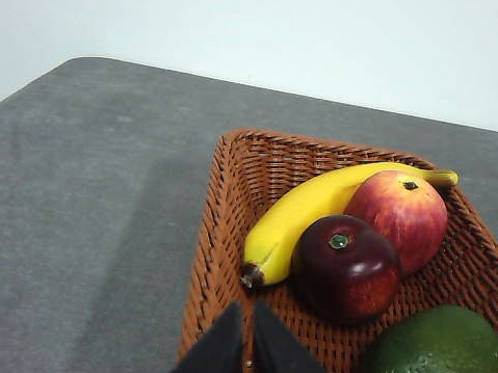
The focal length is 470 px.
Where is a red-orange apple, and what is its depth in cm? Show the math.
Pixel: (400, 217)
Edges: (369, 179), (436, 251)
Size in pixels = sqrt((436 - 369)**2 + (251 - 179)**2) = 98 px
Actual size ~ 6.8 cm
Distance from the camera = focal length * actual size / size in pixels = 470 * 6.8 / 98 = 32.6 cm
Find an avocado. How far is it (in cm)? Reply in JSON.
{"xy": [434, 369], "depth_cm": 22.0}
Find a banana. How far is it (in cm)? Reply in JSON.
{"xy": [309, 211], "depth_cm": 32.9}
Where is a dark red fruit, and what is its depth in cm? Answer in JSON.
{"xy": [346, 268], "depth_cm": 26.3}
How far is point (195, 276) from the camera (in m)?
0.238
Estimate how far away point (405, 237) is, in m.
0.315
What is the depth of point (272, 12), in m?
0.672
